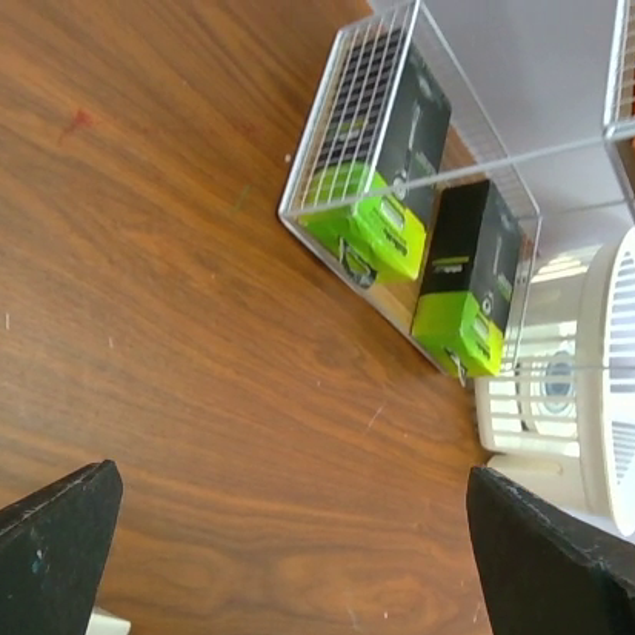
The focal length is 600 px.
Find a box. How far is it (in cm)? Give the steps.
Position in the image: (475, 246)
Endpoints: (451, 372), (487, 180)
Size in the image = sqrt((487 - 451)**2 + (372 - 180)**2) = 195 px
True size ~ 20.2 cm
Depth = focal length * true size / size in the image = 600 * 20.2 / 195 = 62.2 cm
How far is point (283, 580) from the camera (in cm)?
46.9
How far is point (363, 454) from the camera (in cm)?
55.3
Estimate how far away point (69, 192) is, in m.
0.334
